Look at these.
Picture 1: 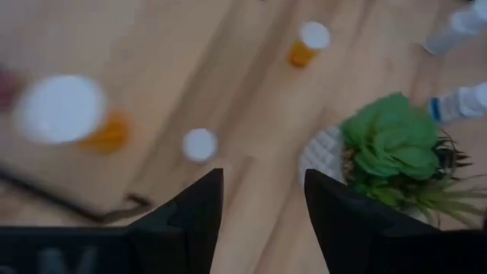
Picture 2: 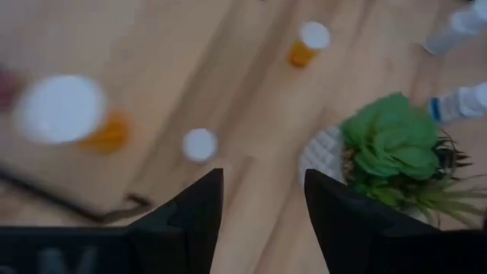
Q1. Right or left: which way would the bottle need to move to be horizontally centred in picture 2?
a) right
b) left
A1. b

